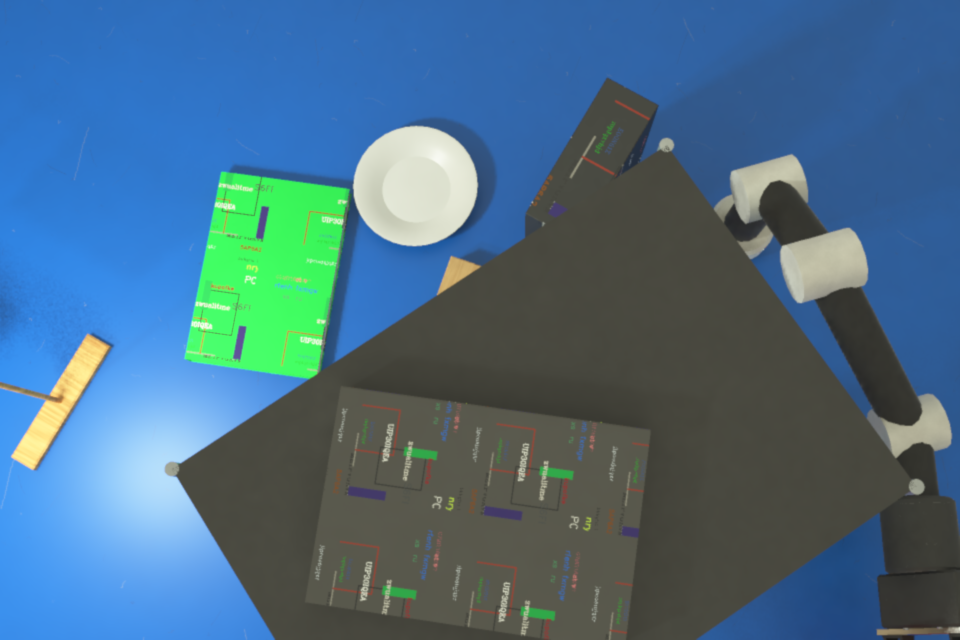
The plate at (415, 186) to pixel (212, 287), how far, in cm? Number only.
26
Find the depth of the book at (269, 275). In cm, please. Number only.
129
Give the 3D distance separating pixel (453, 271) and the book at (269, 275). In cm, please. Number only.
21
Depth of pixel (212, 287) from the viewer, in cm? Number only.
129
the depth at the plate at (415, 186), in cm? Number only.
132
